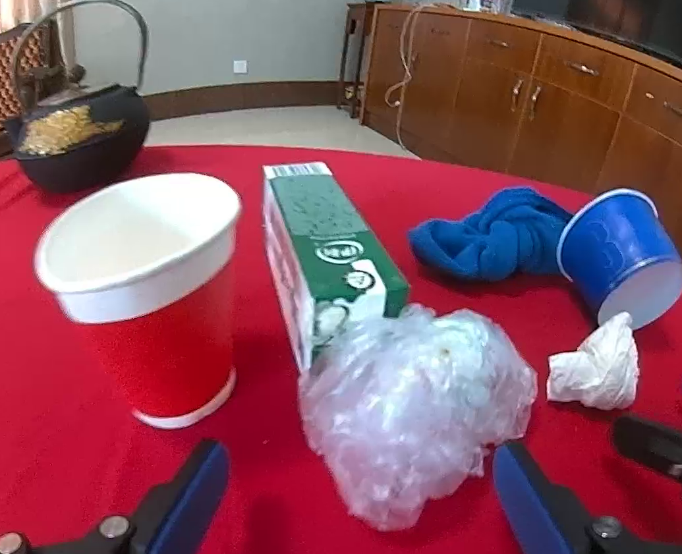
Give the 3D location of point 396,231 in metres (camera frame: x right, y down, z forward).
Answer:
(0.040, -0.033, 0.289)

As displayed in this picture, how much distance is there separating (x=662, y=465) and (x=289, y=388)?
0.156 meters

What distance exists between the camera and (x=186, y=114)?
2318mm

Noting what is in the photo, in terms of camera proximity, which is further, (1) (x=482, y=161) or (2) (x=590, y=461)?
(1) (x=482, y=161)

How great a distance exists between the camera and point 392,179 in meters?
0.375

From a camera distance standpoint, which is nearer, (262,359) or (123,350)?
(123,350)

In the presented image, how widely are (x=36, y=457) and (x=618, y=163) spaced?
1.342 meters

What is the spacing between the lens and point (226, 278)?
13.2 cm

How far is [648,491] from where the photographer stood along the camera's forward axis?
125 mm

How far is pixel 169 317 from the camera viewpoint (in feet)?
0.369

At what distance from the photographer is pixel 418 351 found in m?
0.125

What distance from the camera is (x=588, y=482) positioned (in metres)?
0.132

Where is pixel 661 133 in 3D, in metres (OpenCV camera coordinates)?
(0.868, -0.444, 0.806)

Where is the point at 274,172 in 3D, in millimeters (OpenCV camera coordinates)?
(-39, -62, 228)

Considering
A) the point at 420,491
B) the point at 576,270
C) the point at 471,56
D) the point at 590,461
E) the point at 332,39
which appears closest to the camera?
the point at 420,491

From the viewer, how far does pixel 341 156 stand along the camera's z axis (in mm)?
418

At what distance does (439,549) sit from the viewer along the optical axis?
11.2 cm

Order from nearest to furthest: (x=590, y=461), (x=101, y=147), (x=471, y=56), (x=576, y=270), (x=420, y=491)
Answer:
(x=420, y=491), (x=590, y=461), (x=576, y=270), (x=101, y=147), (x=471, y=56)

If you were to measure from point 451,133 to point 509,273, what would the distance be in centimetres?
158.1

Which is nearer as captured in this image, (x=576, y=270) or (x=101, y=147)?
(x=576, y=270)

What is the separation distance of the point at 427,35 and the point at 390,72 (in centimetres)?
34.3

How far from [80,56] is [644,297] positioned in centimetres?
272.3

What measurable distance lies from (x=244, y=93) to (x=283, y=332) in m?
2.598
